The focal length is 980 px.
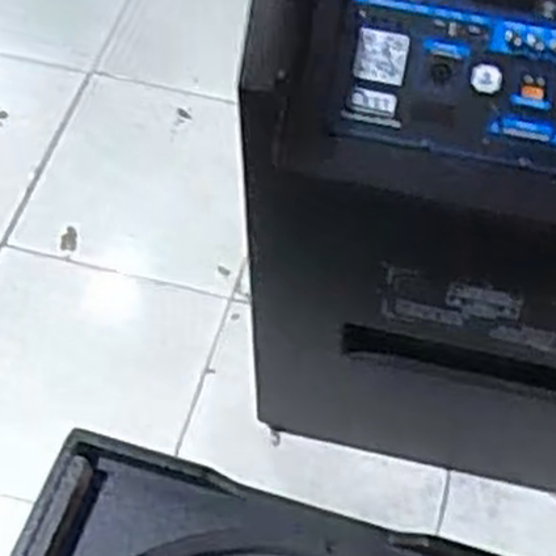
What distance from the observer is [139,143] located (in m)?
1.789

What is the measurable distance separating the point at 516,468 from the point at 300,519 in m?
0.614

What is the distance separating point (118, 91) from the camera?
184.2 centimetres

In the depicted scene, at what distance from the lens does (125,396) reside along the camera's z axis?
151.1 centimetres

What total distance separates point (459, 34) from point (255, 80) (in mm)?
194

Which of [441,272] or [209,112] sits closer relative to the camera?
[441,272]

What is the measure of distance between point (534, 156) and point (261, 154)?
253 millimetres

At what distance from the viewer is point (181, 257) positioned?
5.418ft

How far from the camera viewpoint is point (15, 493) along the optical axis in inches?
57.55

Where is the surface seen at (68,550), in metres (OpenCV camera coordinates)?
(-0.184, 0.240, 0.876)

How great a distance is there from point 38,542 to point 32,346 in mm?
699

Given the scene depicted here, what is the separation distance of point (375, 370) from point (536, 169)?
1.401 ft

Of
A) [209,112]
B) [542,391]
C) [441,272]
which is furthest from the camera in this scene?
[209,112]

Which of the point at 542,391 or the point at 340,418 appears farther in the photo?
the point at 340,418

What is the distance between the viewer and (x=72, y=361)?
1.534m

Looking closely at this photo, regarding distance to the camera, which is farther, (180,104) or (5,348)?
(180,104)

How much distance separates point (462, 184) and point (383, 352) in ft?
1.119

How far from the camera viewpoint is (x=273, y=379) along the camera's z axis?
4.468 ft

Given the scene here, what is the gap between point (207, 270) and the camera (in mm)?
1630

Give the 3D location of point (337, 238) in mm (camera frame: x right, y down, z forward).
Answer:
(61, -40, 992)

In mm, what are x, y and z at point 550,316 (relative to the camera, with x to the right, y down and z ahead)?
(289, 41, 1032)

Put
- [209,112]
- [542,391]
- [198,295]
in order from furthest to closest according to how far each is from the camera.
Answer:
1. [209,112]
2. [198,295]
3. [542,391]

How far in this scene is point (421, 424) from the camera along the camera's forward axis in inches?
53.70
